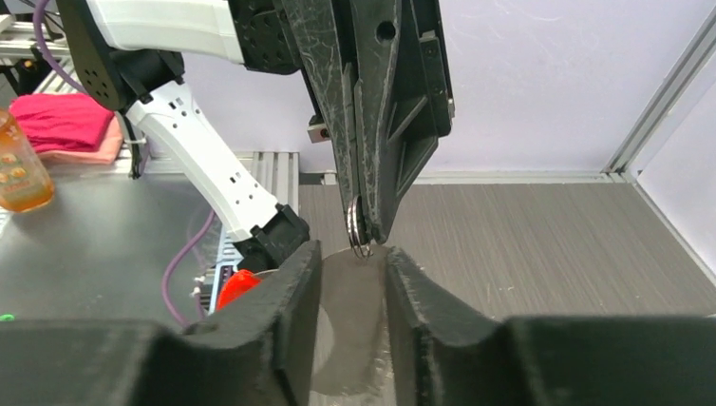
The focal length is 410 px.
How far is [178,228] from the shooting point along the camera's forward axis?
2.230ft

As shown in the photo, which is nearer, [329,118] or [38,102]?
[329,118]

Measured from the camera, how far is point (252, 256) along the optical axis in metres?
0.509

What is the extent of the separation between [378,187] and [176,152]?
1.261 ft

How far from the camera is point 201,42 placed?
338 mm

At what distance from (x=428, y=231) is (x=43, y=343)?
0.708m

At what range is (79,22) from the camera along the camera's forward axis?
377mm

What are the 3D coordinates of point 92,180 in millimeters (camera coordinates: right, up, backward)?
(-481, 41, -740)

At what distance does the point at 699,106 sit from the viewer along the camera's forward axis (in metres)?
0.757

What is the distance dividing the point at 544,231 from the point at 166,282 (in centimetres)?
64.5

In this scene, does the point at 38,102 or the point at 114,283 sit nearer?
the point at 114,283

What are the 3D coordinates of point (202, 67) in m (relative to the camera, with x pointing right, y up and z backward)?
(-0.262, 0.227, -0.692)

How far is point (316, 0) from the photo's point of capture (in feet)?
0.536

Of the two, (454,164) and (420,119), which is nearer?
(420,119)

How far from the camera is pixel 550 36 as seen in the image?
0.707 m

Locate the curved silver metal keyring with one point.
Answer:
(354, 226)

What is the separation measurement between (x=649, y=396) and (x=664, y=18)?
2.968ft

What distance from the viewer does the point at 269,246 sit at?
0.497 meters
